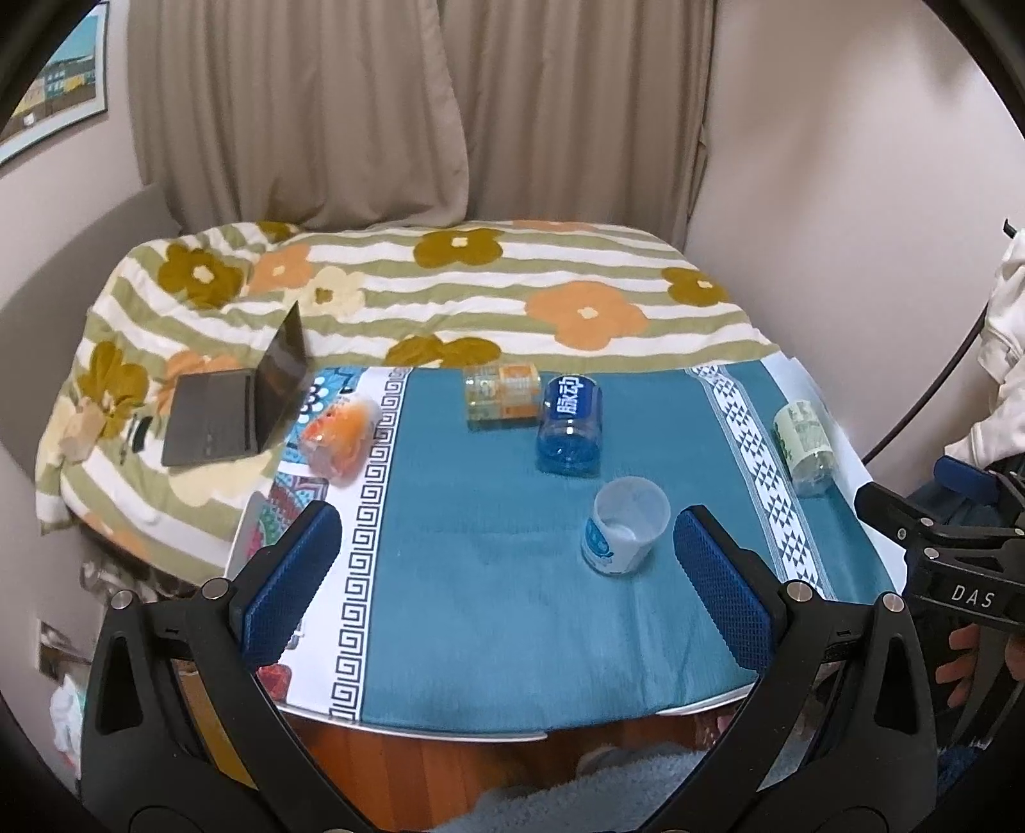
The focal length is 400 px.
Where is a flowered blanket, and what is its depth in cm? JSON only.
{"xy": [557, 296], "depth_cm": 97.4}
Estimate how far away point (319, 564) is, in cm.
9.0
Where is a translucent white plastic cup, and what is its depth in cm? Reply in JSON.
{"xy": [617, 539], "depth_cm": 27.7}
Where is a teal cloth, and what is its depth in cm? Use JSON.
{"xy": [496, 632], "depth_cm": 28.0}
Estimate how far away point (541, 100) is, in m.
1.11
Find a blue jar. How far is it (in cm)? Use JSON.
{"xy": [571, 409], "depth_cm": 37.7}
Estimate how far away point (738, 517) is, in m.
0.36
